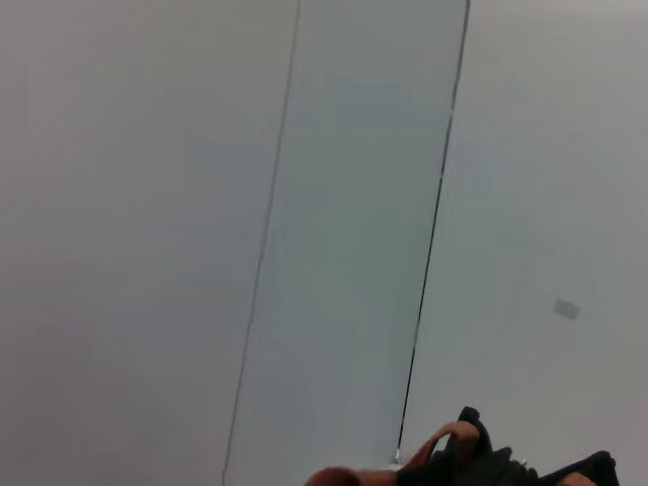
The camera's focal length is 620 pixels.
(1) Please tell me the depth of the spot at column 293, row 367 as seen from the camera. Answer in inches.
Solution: 26.2 inches
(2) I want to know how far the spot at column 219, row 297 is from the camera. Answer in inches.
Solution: 22.2 inches
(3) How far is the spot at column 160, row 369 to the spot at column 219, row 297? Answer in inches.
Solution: 3.3 inches
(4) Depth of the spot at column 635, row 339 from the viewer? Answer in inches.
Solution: 31.0 inches
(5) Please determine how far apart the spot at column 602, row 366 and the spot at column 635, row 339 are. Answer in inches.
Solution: 2.0 inches
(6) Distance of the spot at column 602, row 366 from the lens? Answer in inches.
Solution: 31.6 inches
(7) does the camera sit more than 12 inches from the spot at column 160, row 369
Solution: Yes
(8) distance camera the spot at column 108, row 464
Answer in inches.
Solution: 19.2 inches
